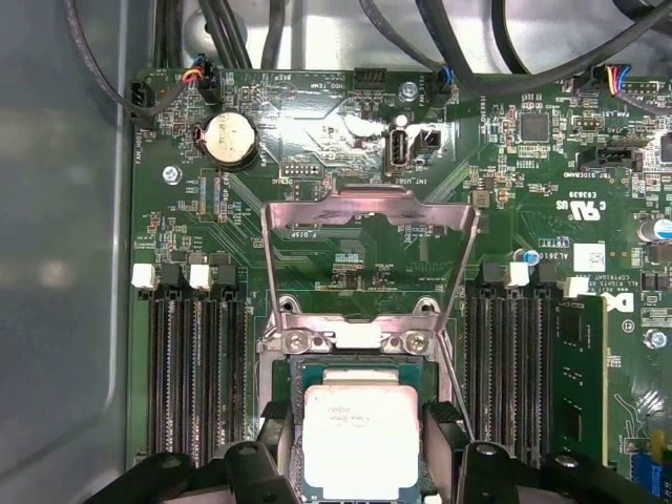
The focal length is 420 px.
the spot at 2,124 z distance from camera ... 105 mm
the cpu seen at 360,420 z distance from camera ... 156 mm
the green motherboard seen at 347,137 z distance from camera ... 170 mm
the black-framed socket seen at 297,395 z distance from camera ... 160 mm
